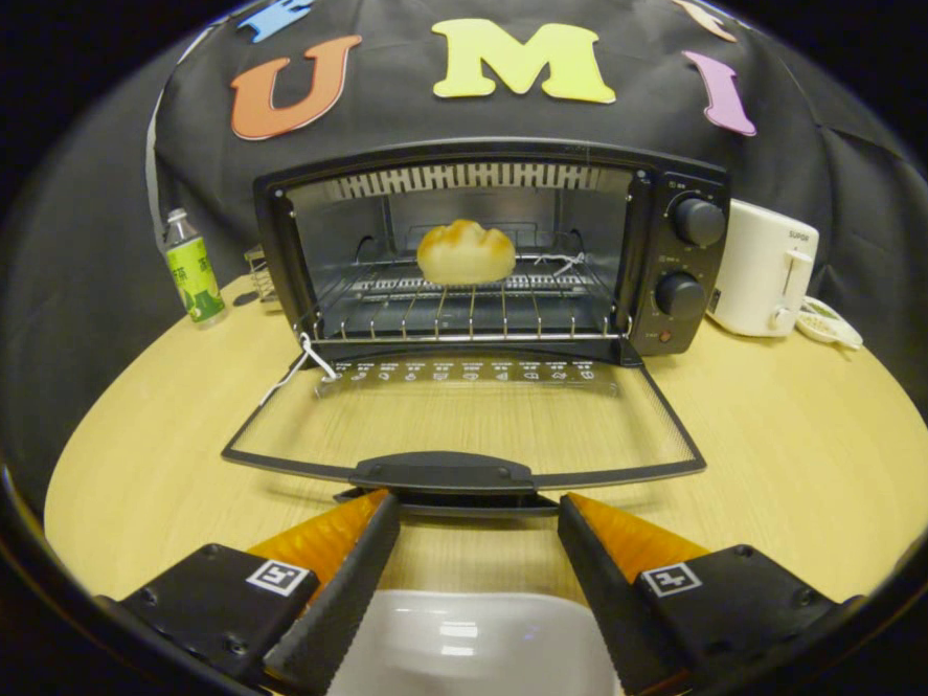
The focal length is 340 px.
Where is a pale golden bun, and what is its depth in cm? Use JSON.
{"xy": [468, 253], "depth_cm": 22.6}
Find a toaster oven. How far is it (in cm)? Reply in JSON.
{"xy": [607, 211], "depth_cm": 22.3}
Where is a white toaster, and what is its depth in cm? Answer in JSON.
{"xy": [761, 287], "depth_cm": 25.0}
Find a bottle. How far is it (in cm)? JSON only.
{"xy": [203, 313], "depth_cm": 34.2}
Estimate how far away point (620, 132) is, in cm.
44.6
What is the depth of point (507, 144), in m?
0.157
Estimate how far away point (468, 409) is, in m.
0.236
